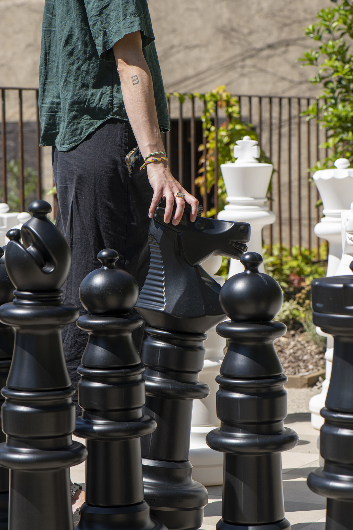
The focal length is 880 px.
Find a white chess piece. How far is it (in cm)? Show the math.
Location: (208, 405)
Edge pixels: (205, 485), (216, 256)
Apparent size = sqrt((216 - 205)**2 + (485 - 256)**2) = 229 px
Physical size ~ 67.3 cm
Depth = focal length * physical size / apparent size = 880 * 67.3 / 229 = 258.6 cm
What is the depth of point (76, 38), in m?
2.277
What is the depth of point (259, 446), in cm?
166.2
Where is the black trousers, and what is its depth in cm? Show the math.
Location: (101, 218)
Edge pixels: (80, 413), (109, 121)
Apparent size = sqrt((109 - 80)**2 + (413 - 121)**2) = 293 px
Physical size ~ 76.8 cm
Depth = focal length * physical size / apparent size = 880 * 76.8 / 293 = 230.7 cm
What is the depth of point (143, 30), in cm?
215.1
